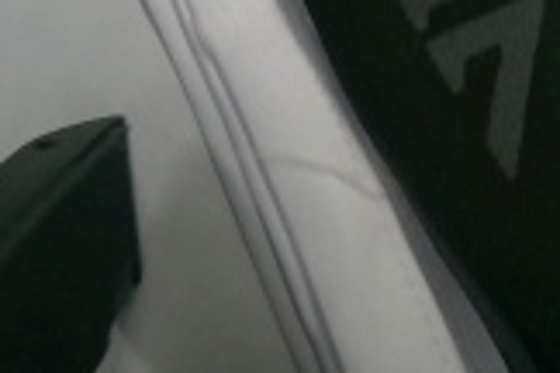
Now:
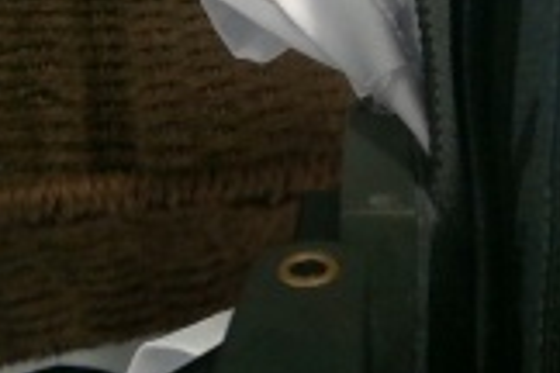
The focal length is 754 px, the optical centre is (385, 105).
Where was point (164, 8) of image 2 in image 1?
out of view
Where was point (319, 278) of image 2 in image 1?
on the gripper
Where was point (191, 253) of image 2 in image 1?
out of view
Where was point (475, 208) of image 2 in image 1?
moved
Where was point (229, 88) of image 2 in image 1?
out of view
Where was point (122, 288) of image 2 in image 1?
out of view
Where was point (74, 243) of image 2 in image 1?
out of view
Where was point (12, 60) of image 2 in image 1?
out of view
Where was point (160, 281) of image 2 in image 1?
out of view
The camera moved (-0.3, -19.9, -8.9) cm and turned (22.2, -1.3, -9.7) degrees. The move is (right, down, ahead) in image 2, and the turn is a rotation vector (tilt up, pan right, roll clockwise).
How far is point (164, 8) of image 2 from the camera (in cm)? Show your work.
Match in image 1: out of view, so can't triangulate
Depth: about 38.1 cm
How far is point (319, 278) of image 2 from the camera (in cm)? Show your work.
Match in image 1: it moves with the camera, so can't triangulate
Depth: about 7.0 cm
